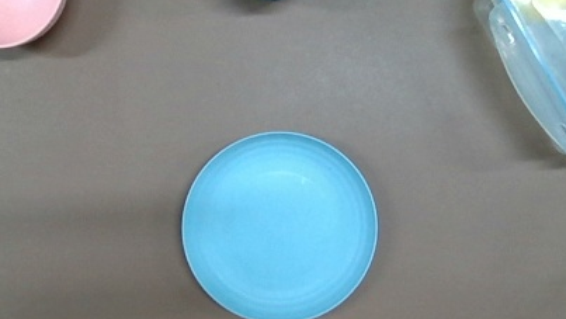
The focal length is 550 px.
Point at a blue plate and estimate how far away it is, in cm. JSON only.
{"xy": [280, 219], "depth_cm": 56.7}
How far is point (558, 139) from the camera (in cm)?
49.1
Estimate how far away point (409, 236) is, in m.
0.571
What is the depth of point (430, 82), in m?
0.542
